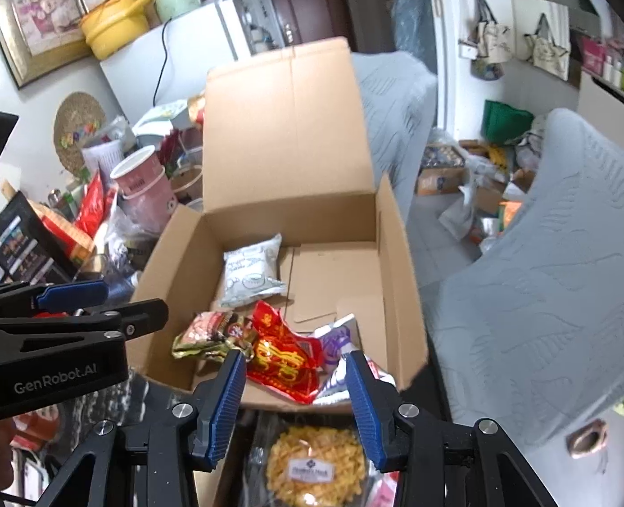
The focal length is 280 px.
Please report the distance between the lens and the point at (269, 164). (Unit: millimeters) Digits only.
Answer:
342
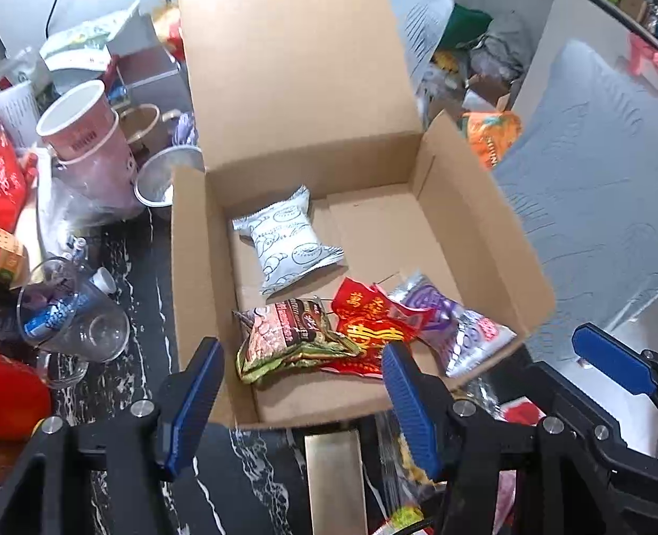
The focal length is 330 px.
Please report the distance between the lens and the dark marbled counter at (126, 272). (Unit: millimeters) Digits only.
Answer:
333
